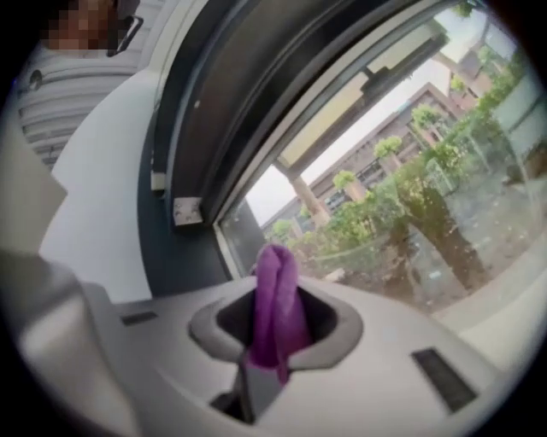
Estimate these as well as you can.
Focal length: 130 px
(1) Estimate depth: the point at (194,259).
Solution: 0.163 m
(2) Which of the point at (173,262) and the point at pixel (277,307) is at the front, depth-wise?
Solution: The point at pixel (277,307)
(3) camera to the point at (210,280) distance pls
Solution: 0.164 m
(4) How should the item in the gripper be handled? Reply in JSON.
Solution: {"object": "purple folded item", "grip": "gentle but secure", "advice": "Hold it steady and avoid pulling or twisting it sharply."}
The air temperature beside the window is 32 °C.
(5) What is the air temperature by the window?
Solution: 32 °C
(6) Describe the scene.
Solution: A fisheye view shows a pale gripper holding a folded purple item beside a dark-framed window. Through the glass there are green plants, small trees and a building. A white surface curves along the left side, with grey ridged material above it.
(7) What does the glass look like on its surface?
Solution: The glass has scattered light spots and faint reflections on it.
(8) Between the point at (232,301) and the point at (193,276), which is further from where the shot was taken?
Solution: The point at (193,276)
